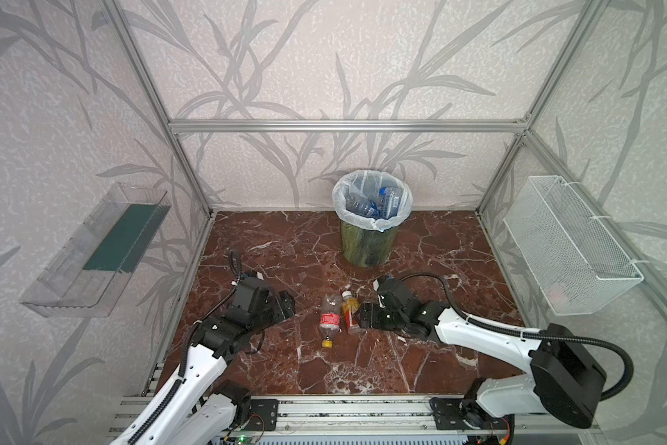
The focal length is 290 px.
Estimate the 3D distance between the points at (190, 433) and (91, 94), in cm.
78.6
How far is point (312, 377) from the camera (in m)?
0.817
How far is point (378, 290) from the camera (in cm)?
69.7
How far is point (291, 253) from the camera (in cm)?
110.1
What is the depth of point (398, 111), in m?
0.961
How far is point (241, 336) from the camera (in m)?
0.531
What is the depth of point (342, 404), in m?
0.783
